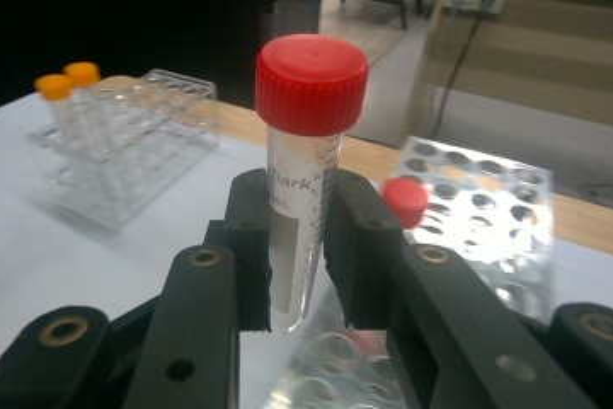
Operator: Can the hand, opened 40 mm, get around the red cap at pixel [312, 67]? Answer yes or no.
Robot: yes
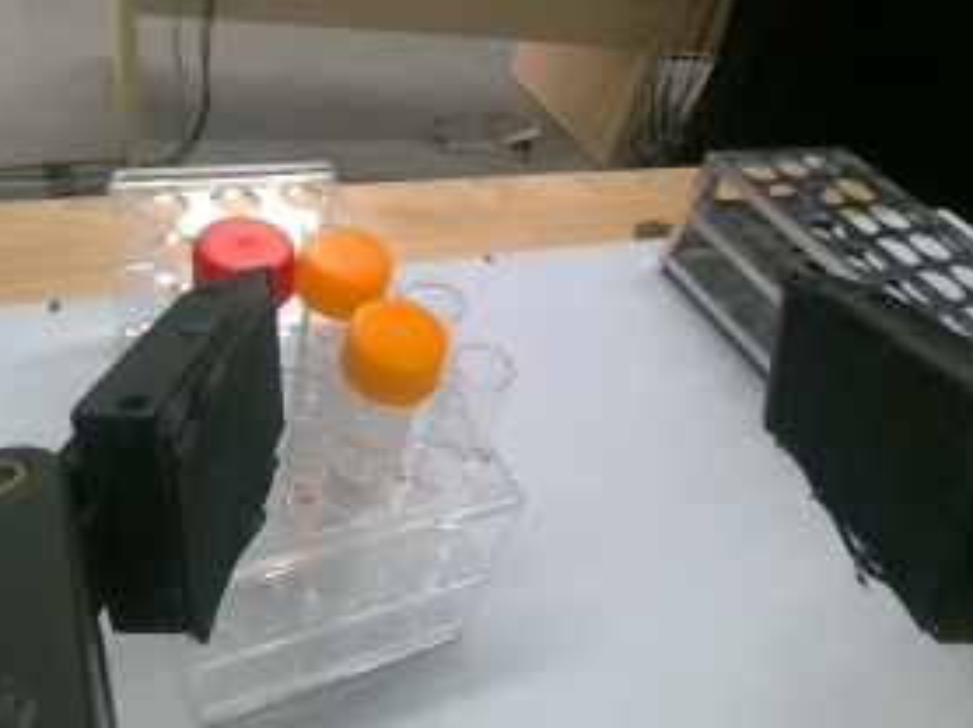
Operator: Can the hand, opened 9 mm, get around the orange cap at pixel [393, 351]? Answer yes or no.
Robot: no
